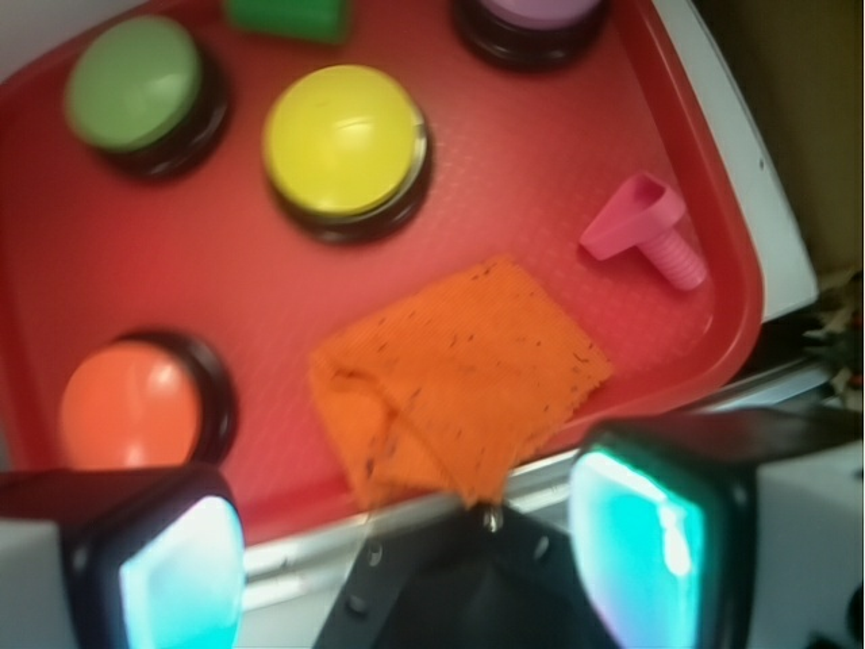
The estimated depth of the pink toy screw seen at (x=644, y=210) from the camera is 8.5in.
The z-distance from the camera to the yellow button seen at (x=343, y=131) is 7.8in.
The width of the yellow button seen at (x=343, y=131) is 2.8in.
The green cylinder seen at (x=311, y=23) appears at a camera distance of 8.8in.
